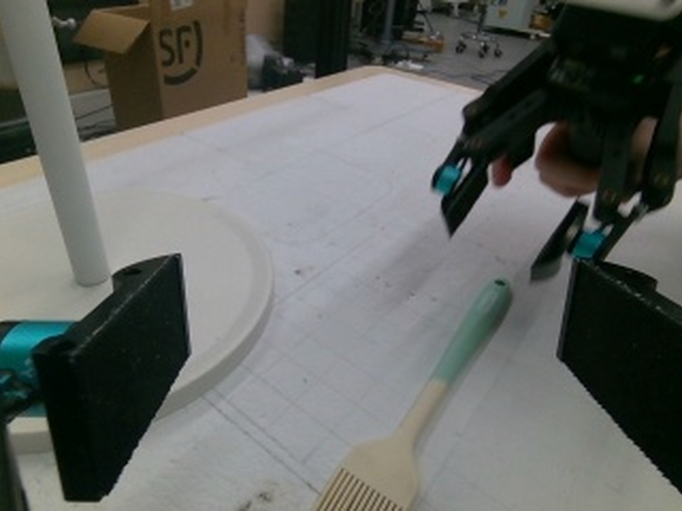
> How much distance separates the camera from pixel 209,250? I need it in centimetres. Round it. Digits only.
30
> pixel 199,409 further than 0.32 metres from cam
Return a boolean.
False
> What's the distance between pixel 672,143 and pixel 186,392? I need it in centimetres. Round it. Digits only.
25
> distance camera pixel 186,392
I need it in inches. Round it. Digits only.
8
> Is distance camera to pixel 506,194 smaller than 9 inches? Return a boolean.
False
